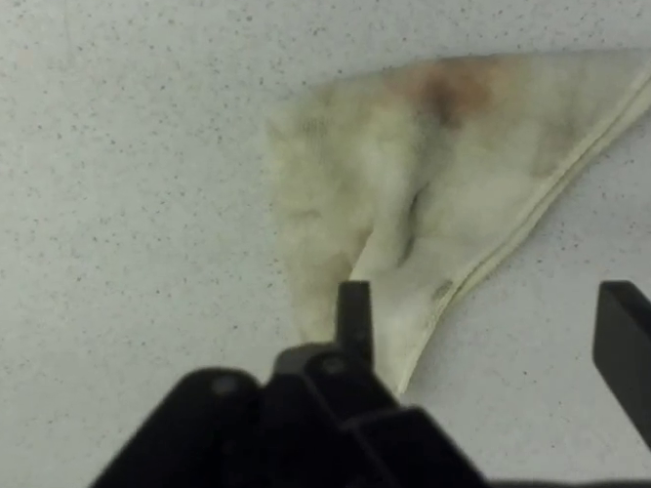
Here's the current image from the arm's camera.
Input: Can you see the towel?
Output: yes
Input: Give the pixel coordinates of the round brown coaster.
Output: can't see any round brown coaster
